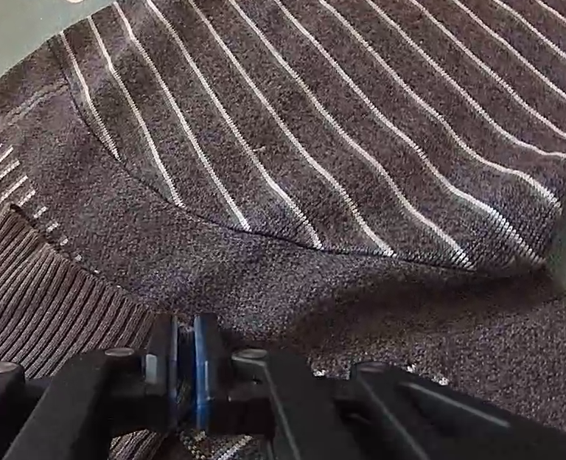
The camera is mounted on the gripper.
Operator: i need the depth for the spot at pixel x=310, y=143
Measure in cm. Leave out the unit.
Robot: 18.4
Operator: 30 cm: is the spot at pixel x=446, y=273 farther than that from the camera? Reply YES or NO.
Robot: NO
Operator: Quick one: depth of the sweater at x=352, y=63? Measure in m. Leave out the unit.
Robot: 0.192
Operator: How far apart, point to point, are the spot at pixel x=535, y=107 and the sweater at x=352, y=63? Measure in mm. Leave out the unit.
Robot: 68
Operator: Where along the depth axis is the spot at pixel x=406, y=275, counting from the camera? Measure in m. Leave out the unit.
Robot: 0.145
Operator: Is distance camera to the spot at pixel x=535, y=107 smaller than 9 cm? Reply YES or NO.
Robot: NO
